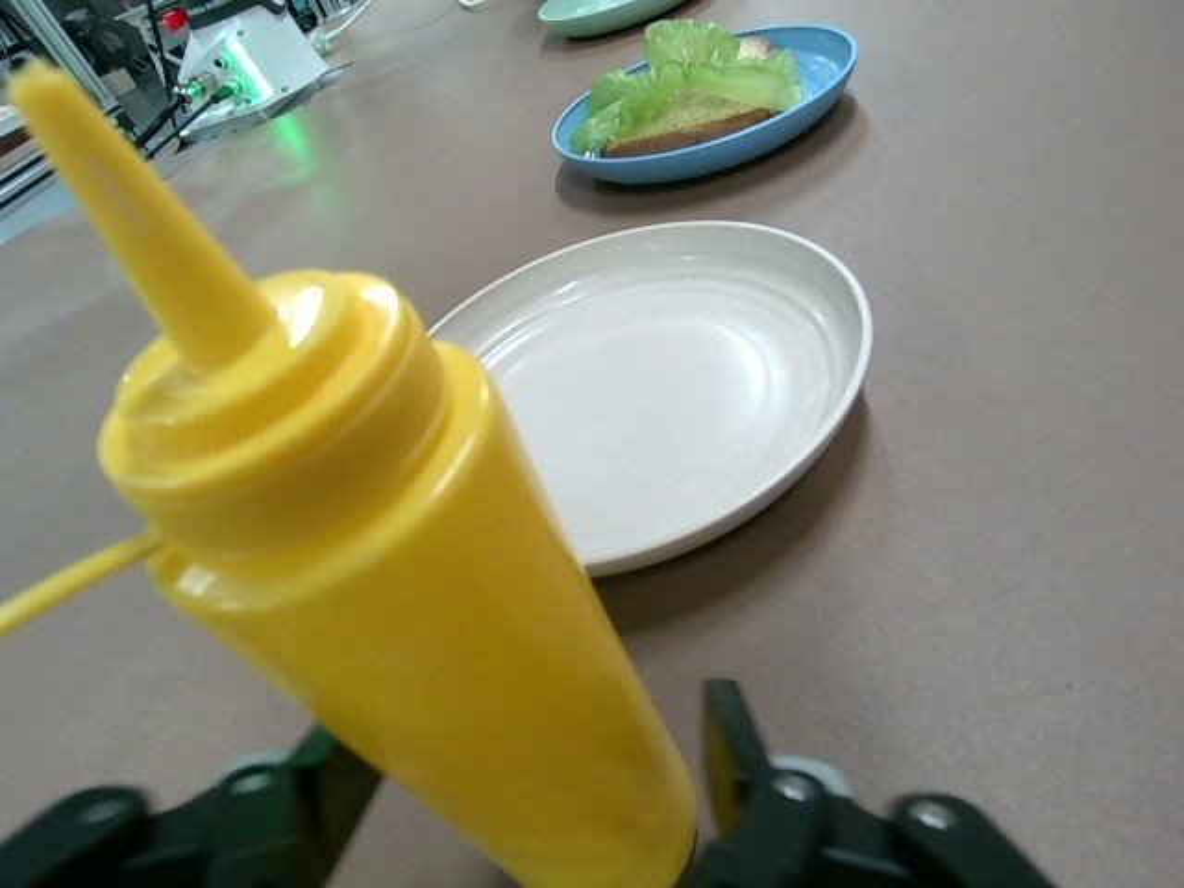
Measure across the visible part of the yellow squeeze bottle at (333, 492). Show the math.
True size ≈ 4.1 cm
Edges: (219, 633), (452, 346)
Size in the image = √((452 − 219)² + (633 − 346)²) = 370 px
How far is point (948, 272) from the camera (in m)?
0.29
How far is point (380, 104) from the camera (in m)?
0.80
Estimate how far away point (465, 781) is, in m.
0.10
